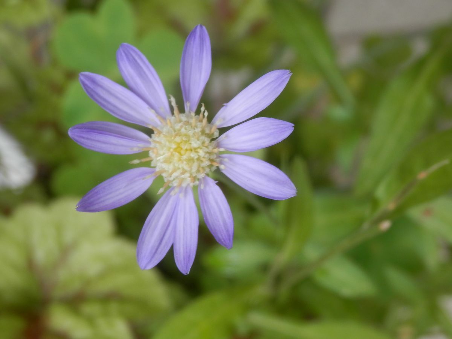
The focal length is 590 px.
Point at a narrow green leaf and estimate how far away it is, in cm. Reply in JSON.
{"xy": [398, 119], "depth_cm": 12.3}
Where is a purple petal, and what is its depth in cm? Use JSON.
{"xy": [194, 66], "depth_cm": 9.5}
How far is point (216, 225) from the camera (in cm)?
9.3
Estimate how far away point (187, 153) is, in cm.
10.3
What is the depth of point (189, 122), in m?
0.11
